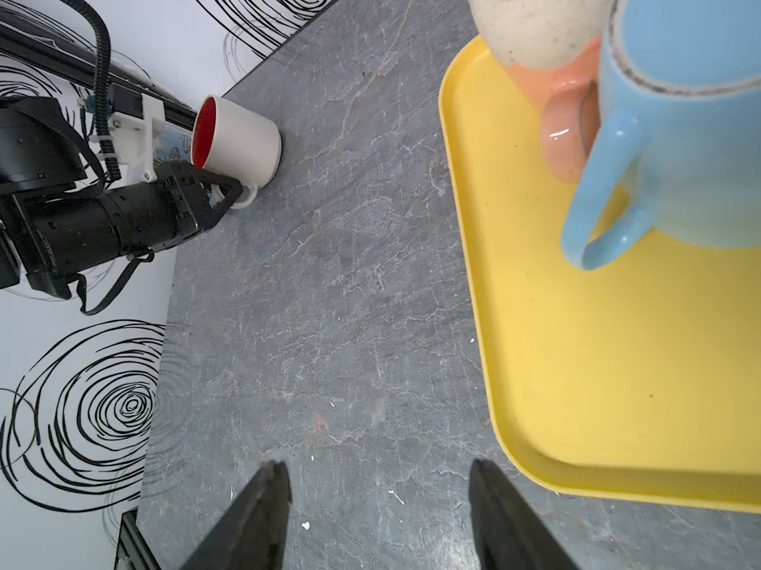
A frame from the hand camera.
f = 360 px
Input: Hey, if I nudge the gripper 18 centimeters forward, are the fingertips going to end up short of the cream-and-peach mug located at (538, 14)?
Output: no
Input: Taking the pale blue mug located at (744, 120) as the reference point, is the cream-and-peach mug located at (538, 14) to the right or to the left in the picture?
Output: left
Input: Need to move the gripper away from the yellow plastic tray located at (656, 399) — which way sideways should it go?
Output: left
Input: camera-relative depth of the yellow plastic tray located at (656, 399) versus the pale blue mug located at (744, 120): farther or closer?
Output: farther
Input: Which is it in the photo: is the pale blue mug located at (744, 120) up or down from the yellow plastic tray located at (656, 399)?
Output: up
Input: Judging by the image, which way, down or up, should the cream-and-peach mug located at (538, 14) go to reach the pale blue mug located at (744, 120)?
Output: down
